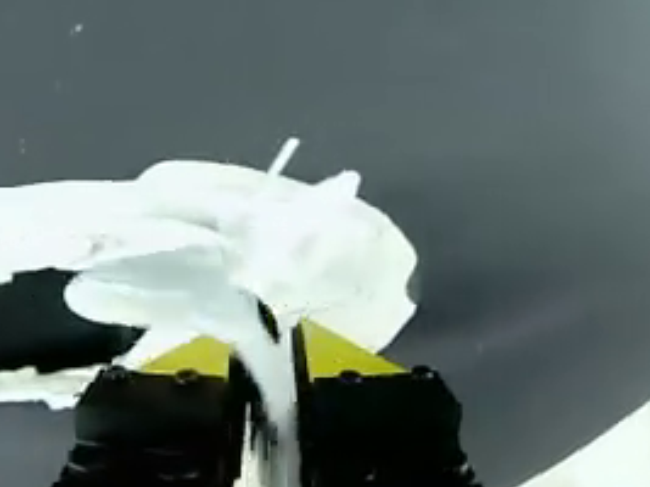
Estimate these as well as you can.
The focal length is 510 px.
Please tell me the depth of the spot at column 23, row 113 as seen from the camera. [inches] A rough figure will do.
8 in
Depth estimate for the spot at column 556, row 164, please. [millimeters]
292 mm
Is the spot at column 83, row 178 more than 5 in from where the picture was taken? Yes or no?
yes
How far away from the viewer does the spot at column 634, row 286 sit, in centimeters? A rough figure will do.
32 cm
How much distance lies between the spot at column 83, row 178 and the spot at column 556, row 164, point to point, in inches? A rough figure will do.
10 in
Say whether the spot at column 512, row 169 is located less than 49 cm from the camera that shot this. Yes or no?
yes
